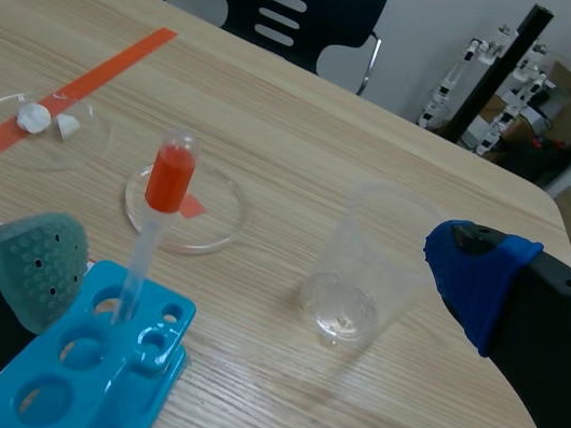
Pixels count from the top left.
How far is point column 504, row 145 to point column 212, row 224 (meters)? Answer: 1.91 meters
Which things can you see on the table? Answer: Blue rack, dropper, clear cup, two clear round dishes, orange tape
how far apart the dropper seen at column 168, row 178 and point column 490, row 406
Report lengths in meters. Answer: 0.29 meters
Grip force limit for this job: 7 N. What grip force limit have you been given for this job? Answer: 7 N
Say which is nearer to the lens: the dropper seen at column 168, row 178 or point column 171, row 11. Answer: the dropper seen at column 168, row 178
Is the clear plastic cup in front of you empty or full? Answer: Empty
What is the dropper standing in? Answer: The blue rack
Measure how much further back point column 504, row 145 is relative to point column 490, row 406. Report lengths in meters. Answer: 1.59 meters
